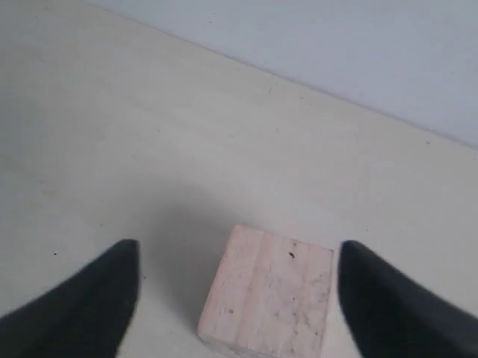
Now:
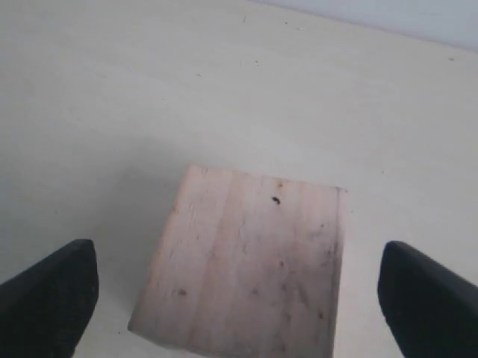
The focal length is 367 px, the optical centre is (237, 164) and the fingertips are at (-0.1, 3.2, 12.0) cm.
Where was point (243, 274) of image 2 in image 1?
[268, 303]
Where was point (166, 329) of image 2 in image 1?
[221, 333]
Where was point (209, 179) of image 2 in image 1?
[247, 235]
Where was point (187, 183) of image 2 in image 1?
[233, 237]
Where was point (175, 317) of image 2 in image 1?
[227, 326]
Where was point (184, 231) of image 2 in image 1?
[231, 270]
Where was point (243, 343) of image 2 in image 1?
[267, 345]
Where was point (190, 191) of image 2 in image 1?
[235, 243]
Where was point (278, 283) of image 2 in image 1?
[291, 310]
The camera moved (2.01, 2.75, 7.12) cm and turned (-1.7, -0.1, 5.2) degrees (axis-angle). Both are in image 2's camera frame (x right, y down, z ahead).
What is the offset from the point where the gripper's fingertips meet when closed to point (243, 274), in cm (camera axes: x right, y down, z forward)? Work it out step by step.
In image 1: (268, 303)
Lens distortion: small
Without the rotation = (268, 303) rotated by (1.7, 0.1, -5.2) degrees = (280, 287)
Shift in x = 280 - 243 = 37 px
Pixels from centre = 280 - 237 = 43 px
Depth = (focal length * move right - pixels from centre * move ahead) / shift = (367 * 2.01 - 43 * 7.12) / 37 = (737.67 - 306.16) / 37 = 431.51 / 37 = 11.7 cm
Right of the camera = (x - centre x) * depth / focal length = (243 - 237) * 11.7 / 367 = 0.2 cm
Down from the camera = (y - centre y) * depth / focal length = (274 - 164) * 11.7 / 367 = 3.5 cm
Offset = (right, down, depth) - fingertips = (0.2, 3.5, 11.7) - (-0.1, 3.2, 12.0) = (0.3, 0.3, -0.3) cm
Between the fingers? yes
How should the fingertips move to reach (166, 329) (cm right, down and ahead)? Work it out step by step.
In image 1: (221, 333)
Lens distortion: small
Without the rotation = (221, 333) rotated by (1.7, 0.1, -5.2) degrees = (237, 321)
Shift in x = 237 - 166 = 71 px
Pixels from centre = 237 - 237 = 0 px
Depth = (focal length * move right - pixels from centre * move ahead) / shift = (367 * 2.01 - 0 * 7.12) / 71 = (737.67 - 0) / 71 = 737.67 / 71 = 10.4 cm
Right of the camera = (x - centre x) * depth / focal length = (166 - 237) * 10.4 / 367 = -2.0 cm
Down from the camera = (y - centre y) * depth / focal length = (329 - 164) * 10.4 / 367 = 4.7 cm
Offset = (right, down, depth) - fingertips = (-2.0, 4.7, 10.4) - (-0.1, 3.2, 12.0) = (-1.9, 1.5, -1.6) cm
Between the fingers? yes
